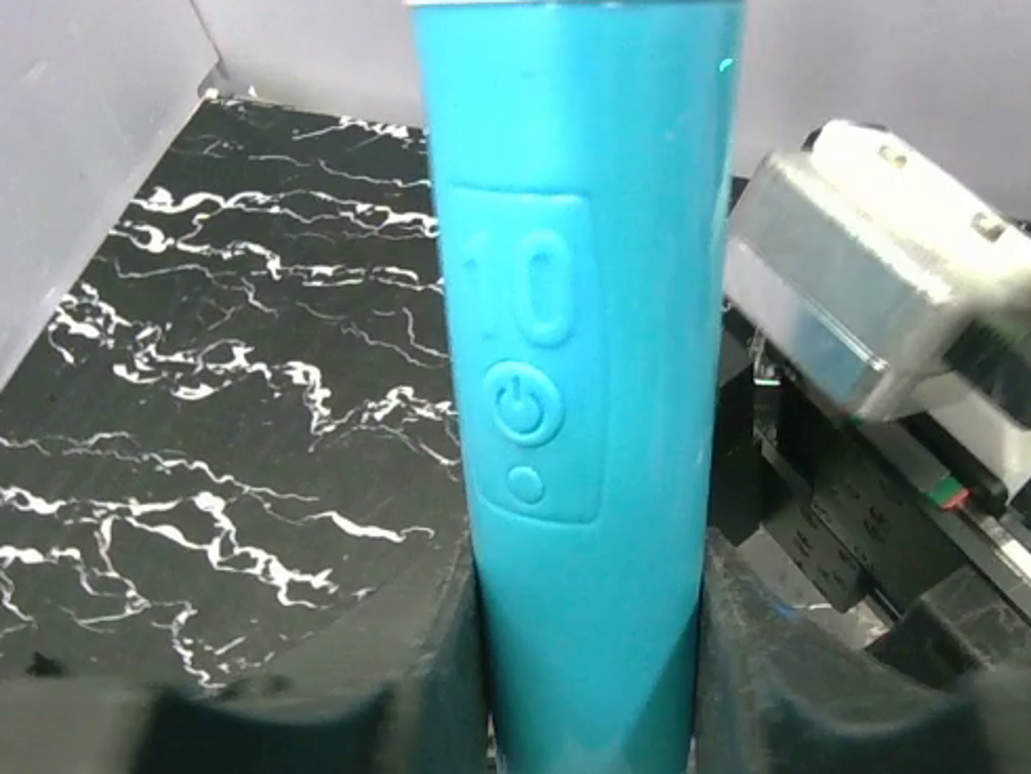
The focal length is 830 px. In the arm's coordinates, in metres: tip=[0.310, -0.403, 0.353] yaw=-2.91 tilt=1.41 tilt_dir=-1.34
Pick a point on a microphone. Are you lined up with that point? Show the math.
Microphone: at (579, 451)
Going straight down, the gripper lands at: (594, 536)
Error right in the image ≈ 0.000 m
Error up in the image ≈ -0.014 m, after correcting for the viewing angle (in raw pixels, the point is above the landing spot)
Image right, in the arm's axes = (cos(yaw), sin(yaw)) = (cos(-2.91), sin(-2.91)) = (-0.973, -0.230)
Image up, in the arm's axes = (-sin(yaw), cos(yaw)) = (0.230, -0.973)
Move = error right * image right + error up * image up = 0.000 * (-0.973, -0.230) + (-0.014) * (0.230, -0.973) = (-0.003, 0.014) m
Target = tip + move = (0.310, -0.403) + (-0.003, 0.014) = (0.307, -0.389) m
Length of the move = sqrt((-0.003)^2 + 0.014^2) = 0.014 m
Lined up (within 0.02 m)? 0.014 < 0.02, so yes
